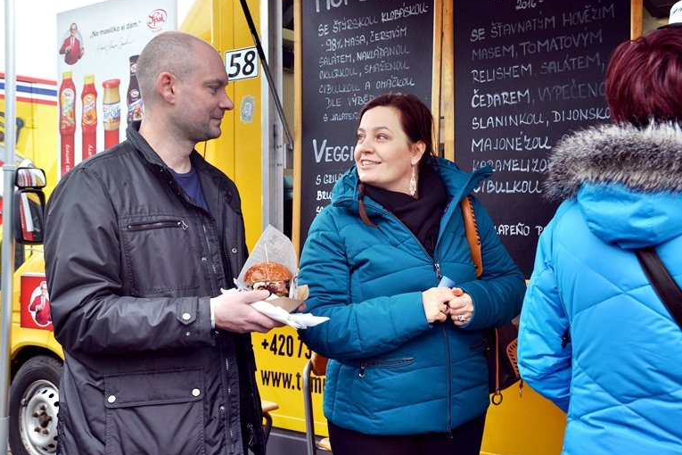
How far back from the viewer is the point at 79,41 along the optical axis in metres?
5.42

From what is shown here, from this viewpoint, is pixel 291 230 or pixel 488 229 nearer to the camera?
pixel 488 229

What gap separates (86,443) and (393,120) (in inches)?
61.2

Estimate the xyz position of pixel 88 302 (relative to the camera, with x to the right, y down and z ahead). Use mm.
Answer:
(-715, 213, 2021)

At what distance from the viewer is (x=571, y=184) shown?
1.60 meters

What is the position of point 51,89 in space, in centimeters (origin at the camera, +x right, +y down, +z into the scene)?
(-241, -115, 594)

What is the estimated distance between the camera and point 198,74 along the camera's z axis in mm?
2371

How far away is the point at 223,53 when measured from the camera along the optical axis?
4537mm

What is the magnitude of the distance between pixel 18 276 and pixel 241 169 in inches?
81.1

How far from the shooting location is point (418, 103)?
2838 mm

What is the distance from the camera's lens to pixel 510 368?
265cm

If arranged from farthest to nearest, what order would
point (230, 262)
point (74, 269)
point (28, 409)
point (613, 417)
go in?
point (28, 409) → point (230, 262) → point (74, 269) → point (613, 417)

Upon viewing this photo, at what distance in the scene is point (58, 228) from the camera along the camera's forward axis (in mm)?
2088

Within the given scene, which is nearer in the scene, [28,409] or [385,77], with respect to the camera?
[385,77]

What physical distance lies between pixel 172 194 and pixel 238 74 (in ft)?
7.65

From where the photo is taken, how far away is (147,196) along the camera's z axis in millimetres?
2209

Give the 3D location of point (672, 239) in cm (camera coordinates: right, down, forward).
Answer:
(68, 2, 145)

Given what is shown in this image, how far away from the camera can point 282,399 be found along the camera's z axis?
4224mm

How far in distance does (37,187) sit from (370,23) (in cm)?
211

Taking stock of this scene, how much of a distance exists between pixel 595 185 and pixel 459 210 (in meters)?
1.23

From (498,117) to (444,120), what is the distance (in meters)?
0.32

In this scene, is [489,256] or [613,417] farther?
[489,256]

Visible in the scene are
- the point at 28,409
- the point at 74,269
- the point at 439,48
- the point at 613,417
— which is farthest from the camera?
the point at 28,409
